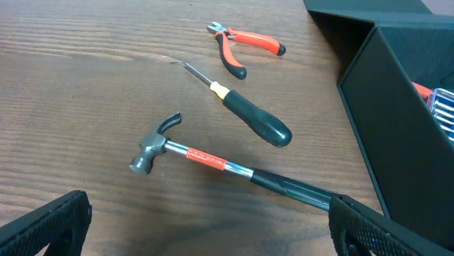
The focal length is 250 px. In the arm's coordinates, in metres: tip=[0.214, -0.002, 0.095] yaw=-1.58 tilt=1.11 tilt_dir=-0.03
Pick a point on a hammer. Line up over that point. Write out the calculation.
Hammer: pixel (156, 144)
Going straight down, the gripper lands at: (205, 253)
Gap right in the picture ≈ -0.045 m
Gap up in the picture ≈ 0.084 m
Picture right, in the arm's axes = (cos(yaw), sin(yaw)) = (cos(-1.58), sin(-1.58)) = (-0.009, -1.000)
Picture up, in the arm's axes = (-sin(yaw), cos(yaw)) = (1.000, -0.009)
Move = gap right × picture right + gap up × picture up = -0.045 × (-0.009, -1.000) + 0.084 × (1.000, -0.009) = (0.084, 0.044) m
Target = tip + move = (0.214, -0.002) + (0.084, 0.044) = (0.298, 0.042) m
Length of the move = √(0.084² + 0.044²) = 0.095 m
Lined up already (within 0.02 m)? 0.095 ≥ 0.02, so no
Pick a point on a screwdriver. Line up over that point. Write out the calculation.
Screwdriver: pixel (263, 122)
Going straight down, the gripper lands at: (205, 253)
Gap right in the picture ≈ 0.051 m
Gap up in the picture ≈ 0.107 m
Picture right, in the arm's axes = (cos(yaw), sin(yaw)) = (cos(-1.58), sin(-1.58)) = (-0.009, -1.000)
Picture up, in the arm's axes = (-sin(yaw), cos(yaw)) = (1.000, -0.009)
Move = gap right × picture right + gap up × picture up = 0.051 × (-0.009, -1.000) + 0.107 × (1.000, -0.009) = (0.107, -0.052) m
Target = tip + move = (0.214, -0.002) + (0.107, -0.052) = (0.321, -0.054) m
Length of the move = √(0.107² + (-0.052)²) = 0.119 m
Lined up already (within 0.02 m)? 0.119 ≥ 0.02, so no
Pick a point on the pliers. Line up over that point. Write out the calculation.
Pliers: pixel (226, 34)
Going straight down, the gripper lands at: (205, 253)
Gap right in the picture ≈ 0.021 m
Gap up in the picture ≈ 0.253 m
Picture right, in the arm's axes = (cos(yaw), sin(yaw)) = (cos(-1.58), sin(-1.58)) = (-0.009, -1.000)
Picture up, in the arm's axes = (-sin(yaw), cos(yaw)) = (1.000, -0.009)
Move = gap right × picture right + gap up × picture up = 0.021 × (-0.009, -1.000) + 0.253 × (1.000, -0.009) = (0.253, -0.023) m
Target = tip + move = (0.214, -0.002) + (0.253, -0.023) = (0.467, -0.025) m
Length of the move = √(0.253² + (-0.023)²) = 0.254 m
Lined up already (within 0.02 m)? 0.254 ≥ 0.02, so no
